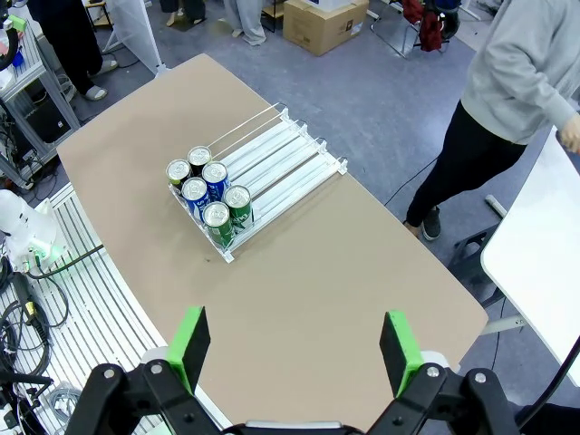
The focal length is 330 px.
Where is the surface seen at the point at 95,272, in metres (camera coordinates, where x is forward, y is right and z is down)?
(0.817, -0.557, 0.133)

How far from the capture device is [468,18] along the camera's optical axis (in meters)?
2.851

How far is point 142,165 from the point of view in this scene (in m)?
0.804

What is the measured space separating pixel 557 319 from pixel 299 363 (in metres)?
0.761

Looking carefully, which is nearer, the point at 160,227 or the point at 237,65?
the point at 160,227

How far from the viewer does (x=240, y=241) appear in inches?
28.59

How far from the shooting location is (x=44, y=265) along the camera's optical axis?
80.0 centimetres

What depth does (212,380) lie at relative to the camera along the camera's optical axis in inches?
24.21

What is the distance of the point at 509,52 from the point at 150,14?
3094 mm

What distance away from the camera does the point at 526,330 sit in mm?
1554

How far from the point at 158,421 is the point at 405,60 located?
9.238 ft

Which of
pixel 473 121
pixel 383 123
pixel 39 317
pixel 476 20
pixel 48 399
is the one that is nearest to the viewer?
pixel 48 399

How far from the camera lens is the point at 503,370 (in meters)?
1.461

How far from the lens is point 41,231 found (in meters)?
0.769

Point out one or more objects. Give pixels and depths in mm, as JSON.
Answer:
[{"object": "dispenser", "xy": [276, 156], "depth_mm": 824}]

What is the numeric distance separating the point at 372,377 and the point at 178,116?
84.7 cm

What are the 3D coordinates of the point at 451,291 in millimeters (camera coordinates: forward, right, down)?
(708, 391, 157)

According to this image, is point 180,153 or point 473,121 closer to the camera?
point 180,153
